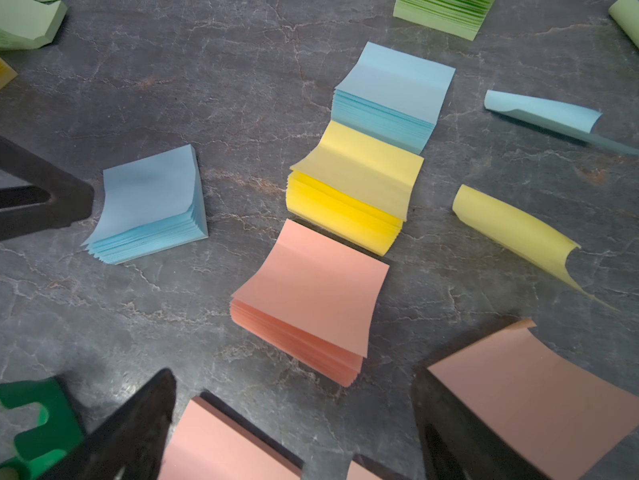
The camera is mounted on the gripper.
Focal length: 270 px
(1) Which way, right or left in the image, would the blue page at 398,81 be shoved if the curled page at 566,119 were pushed straight into it?
Solution: left
(2) Were the wrist camera rolled upside down about its lens axis, would the curled page at 566,119 show up to the right or left of the blue page at 398,81?
Solution: left
